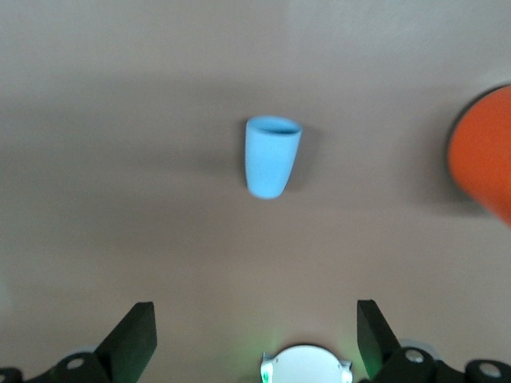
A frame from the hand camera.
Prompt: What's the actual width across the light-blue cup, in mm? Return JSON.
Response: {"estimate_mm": 70}

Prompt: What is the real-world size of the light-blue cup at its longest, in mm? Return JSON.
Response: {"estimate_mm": 123}

